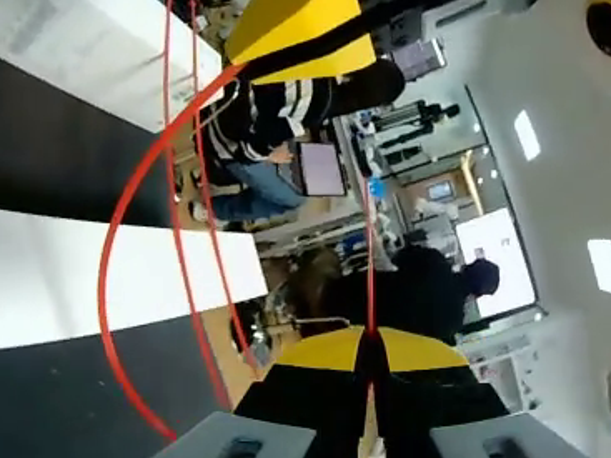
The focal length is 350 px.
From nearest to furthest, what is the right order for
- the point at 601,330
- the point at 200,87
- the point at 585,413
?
the point at 200,87 < the point at 601,330 < the point at 585,413

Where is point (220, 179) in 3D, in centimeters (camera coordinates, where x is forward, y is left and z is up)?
(173.4, 43.4, 24.0)

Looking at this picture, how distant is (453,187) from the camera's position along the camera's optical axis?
5032mm

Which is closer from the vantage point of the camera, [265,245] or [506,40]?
[265,245]

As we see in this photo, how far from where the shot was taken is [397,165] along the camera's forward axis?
5.191 m

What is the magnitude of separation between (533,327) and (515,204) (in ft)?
6.460

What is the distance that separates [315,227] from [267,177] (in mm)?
705

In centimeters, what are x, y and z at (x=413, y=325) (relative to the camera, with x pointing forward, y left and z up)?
(138.1, -43.4, -41.3)

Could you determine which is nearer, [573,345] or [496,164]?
[573,345]

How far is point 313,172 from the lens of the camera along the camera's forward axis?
1.560 meters

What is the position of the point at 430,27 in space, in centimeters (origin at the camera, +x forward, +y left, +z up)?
(11.4, -4.6, 7.8)

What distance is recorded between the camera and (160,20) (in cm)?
26.3

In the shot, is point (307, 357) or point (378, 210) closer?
point (307, 357)

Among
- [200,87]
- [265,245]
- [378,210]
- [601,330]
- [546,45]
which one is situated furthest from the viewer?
[601,330]

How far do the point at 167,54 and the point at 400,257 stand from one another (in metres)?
1.436

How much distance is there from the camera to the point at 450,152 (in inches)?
203.42

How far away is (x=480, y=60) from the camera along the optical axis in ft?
14.361

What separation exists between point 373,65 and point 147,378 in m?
1.115

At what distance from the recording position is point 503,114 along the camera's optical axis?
4.309 m

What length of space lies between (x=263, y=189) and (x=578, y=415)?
4965 mm

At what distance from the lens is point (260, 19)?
9.4 cm

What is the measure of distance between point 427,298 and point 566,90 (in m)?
2.612

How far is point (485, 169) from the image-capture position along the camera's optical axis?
4855mm
